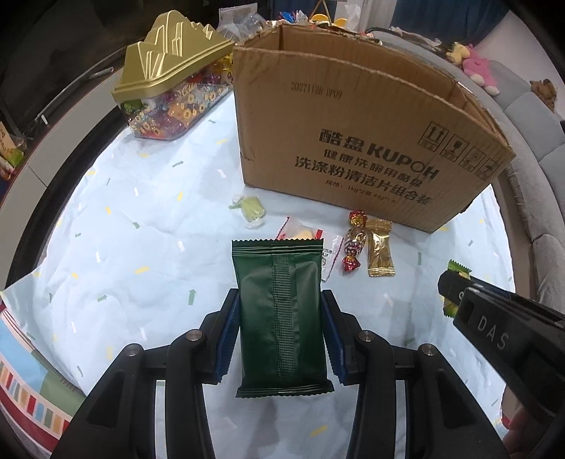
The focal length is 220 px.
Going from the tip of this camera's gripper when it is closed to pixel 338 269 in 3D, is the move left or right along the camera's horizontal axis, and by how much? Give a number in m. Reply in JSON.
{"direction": "right", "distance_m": 0.054}

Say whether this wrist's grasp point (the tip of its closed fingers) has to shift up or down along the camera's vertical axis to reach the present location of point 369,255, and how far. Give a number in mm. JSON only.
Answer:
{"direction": "up", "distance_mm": 20}

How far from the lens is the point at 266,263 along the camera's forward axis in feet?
0.387

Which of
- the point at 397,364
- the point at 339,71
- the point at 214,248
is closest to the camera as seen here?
the point at 397,364

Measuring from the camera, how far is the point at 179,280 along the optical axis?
18.4 cm

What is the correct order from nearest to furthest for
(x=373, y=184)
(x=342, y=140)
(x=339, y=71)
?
1. (x=339, y=71)
2. (x=342, y=140)
3. (x=373, y=184)

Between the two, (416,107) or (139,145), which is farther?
(139,145)

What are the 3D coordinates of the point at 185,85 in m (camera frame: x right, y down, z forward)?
(-0.130, -0.211, 0.221)

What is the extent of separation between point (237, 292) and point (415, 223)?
0.202 metres

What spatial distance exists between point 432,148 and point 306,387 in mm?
177

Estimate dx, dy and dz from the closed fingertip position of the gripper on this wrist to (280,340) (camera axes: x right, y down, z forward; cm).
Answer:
(0.1, 1.6, -2.7)

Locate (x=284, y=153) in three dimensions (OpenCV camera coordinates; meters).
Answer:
(0.004, -0.073, 0.172)

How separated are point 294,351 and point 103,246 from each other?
0.237 metres

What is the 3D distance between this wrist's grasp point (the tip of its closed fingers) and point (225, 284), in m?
0.073

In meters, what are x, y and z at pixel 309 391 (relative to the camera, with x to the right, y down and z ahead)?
(0.015, 0.078, 0.092)

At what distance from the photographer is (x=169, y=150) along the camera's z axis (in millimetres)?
256

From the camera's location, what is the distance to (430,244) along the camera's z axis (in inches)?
8.24

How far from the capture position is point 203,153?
25.2 centimetres

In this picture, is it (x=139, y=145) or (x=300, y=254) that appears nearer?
(x=300, y=254)

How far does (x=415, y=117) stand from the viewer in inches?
4.13

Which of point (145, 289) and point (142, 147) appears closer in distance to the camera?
point (145, 289)

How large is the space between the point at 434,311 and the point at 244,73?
0.269 m

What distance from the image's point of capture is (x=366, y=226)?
20.2cm

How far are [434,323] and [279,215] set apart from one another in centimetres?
20.0

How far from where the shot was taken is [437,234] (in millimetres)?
215

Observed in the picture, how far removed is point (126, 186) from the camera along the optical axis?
0.749 feet

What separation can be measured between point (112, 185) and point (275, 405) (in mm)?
325
